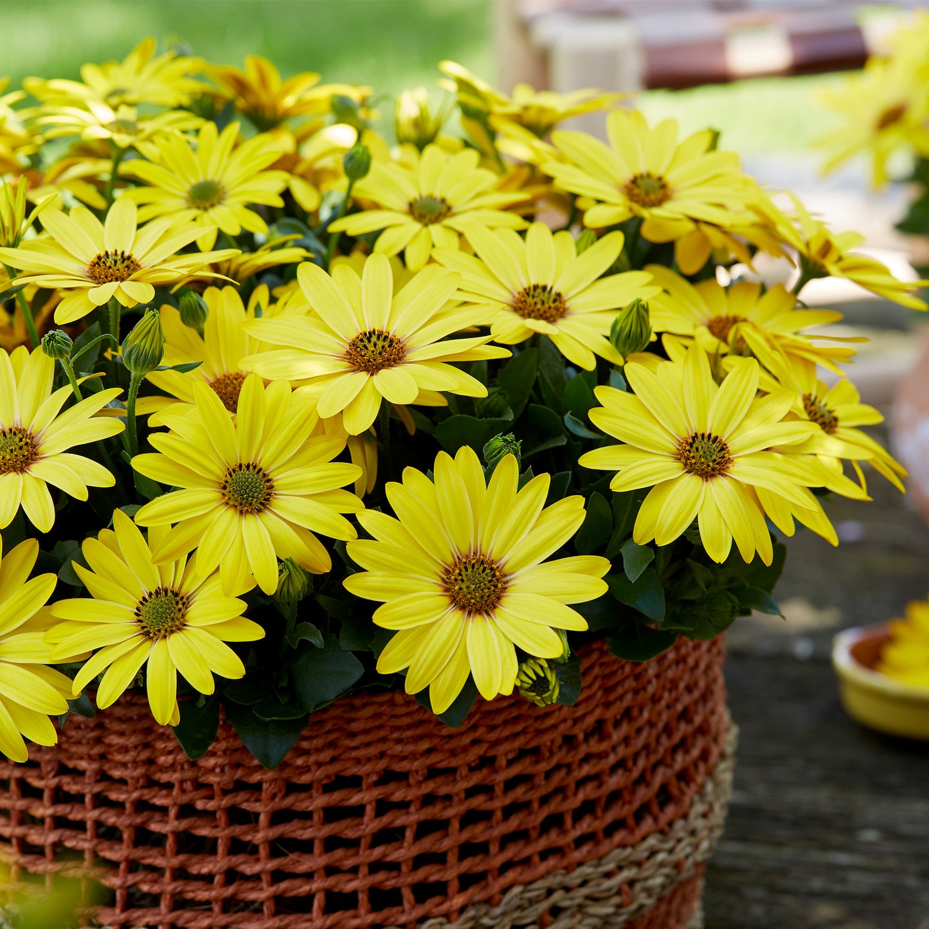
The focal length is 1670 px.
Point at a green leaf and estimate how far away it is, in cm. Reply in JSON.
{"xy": [467, 431], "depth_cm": 40.0}
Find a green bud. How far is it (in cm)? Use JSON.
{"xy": [144, 344], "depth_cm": 37.9}
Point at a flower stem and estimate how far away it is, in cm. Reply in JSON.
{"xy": [337, 234], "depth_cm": 45.8}
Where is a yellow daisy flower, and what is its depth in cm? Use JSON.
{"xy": [373, 341], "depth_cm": 39.4}
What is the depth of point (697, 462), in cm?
38.6
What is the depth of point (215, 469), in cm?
37.5
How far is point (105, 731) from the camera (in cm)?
40.0
